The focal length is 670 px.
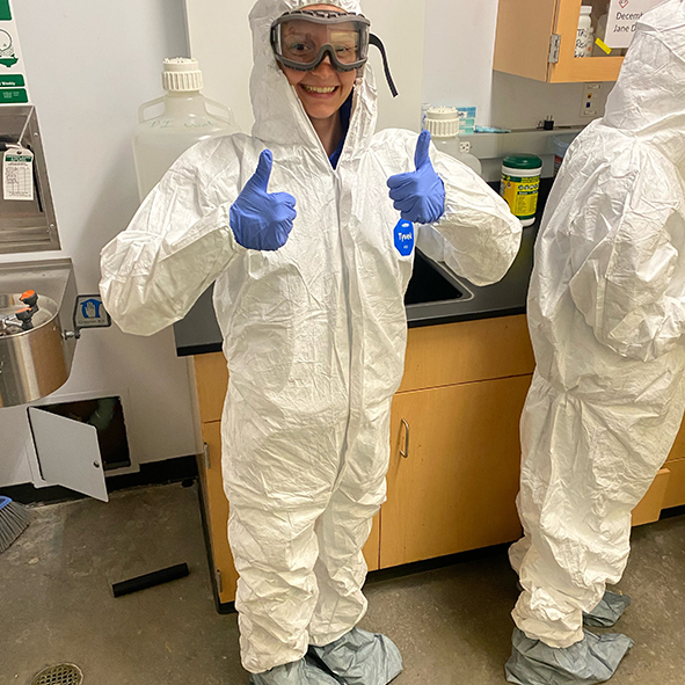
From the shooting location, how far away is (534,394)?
1474mm

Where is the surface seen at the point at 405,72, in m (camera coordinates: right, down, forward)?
(0.16, -0.71, 1.75)

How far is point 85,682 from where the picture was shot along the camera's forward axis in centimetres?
159

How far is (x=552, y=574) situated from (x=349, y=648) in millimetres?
504

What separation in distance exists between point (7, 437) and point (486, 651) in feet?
4.87

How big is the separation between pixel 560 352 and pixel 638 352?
143mm

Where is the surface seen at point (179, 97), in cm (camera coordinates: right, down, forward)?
(-39, -58, 158)

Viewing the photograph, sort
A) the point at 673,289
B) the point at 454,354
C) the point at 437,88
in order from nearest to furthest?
the point at 673,289 < the point at 454,354 < the point at 437,88

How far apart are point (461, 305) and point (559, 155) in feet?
2.61

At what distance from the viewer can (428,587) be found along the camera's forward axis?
6.07ft

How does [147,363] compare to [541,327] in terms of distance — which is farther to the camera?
[147,363]

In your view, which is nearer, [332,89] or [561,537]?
[332,89]

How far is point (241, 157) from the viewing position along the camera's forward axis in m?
1.13

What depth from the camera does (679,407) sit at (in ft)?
4.74

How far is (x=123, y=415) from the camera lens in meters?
2.06

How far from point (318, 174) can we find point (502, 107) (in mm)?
1116

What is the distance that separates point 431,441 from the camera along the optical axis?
1.67 meters

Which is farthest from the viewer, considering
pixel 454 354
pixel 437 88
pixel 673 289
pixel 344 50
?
pixel 437 88

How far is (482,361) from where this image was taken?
5.28ft

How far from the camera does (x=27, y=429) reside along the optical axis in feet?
6.58

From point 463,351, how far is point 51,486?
4.53ft

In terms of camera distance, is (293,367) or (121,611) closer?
(293,367)

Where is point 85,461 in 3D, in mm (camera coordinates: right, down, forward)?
(-661, 306, 1723)
